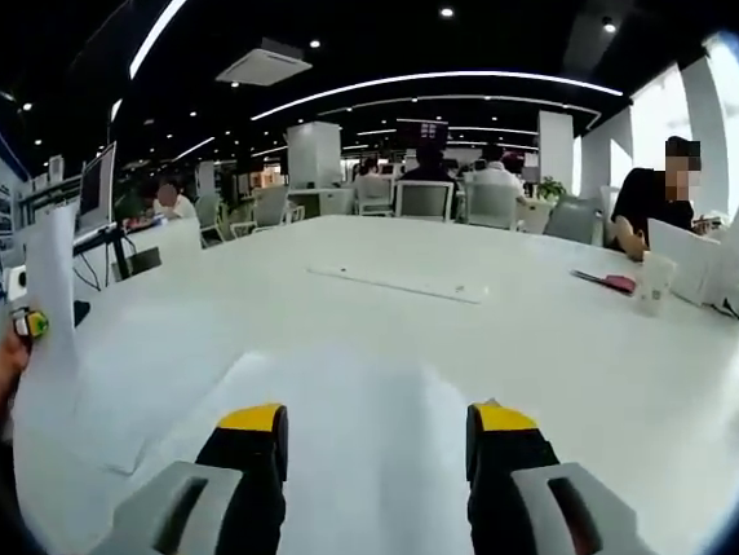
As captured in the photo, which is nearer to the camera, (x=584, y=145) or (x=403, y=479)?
(x=403, y=479)

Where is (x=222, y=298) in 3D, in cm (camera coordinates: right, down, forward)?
(-23.5, 3.2, 39.0)

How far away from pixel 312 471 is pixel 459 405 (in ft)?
0.392

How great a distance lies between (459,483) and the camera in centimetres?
12.1

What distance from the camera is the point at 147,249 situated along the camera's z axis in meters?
1.508

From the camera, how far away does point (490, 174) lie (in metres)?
2.129

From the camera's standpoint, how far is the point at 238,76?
2.489 metres

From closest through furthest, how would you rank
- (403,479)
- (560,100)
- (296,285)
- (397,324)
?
1. (403,479)
2. (397,324)
3. (296,285)
4. (560,100)

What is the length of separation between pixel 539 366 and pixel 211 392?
12.08 inches

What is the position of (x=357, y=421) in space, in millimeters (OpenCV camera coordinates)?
(-9, 105, 179)

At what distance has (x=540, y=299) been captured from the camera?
348mm

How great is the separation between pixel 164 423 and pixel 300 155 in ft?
21.302

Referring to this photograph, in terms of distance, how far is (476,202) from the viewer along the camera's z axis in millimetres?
2212

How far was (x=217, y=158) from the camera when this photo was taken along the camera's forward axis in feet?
16.525

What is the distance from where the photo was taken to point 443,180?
208.8 cm

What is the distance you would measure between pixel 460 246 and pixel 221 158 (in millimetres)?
6261

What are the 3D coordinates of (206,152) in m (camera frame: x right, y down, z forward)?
(-3.775, -2.913, 4.968)

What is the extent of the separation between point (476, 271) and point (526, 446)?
1.417 feet

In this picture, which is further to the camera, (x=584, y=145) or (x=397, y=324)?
(x=584, y=145)

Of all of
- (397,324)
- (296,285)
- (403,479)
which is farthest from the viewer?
(296,285)

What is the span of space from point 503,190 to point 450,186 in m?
0.525

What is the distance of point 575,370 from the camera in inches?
7.79

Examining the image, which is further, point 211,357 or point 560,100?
point 560,100
